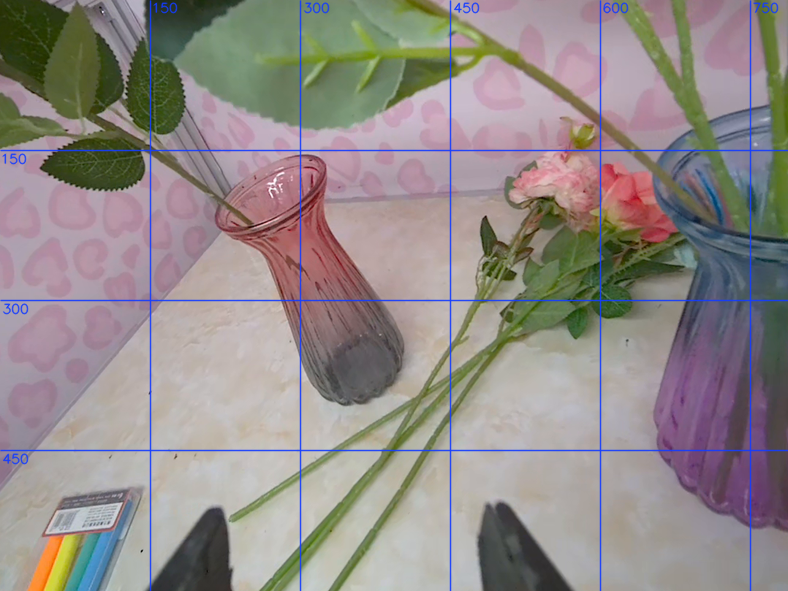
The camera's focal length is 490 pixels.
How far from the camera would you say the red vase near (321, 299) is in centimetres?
42.6
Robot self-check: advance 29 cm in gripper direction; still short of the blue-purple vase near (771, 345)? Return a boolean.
False
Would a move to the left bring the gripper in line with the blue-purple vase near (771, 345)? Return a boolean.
False
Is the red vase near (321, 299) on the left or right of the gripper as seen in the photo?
left
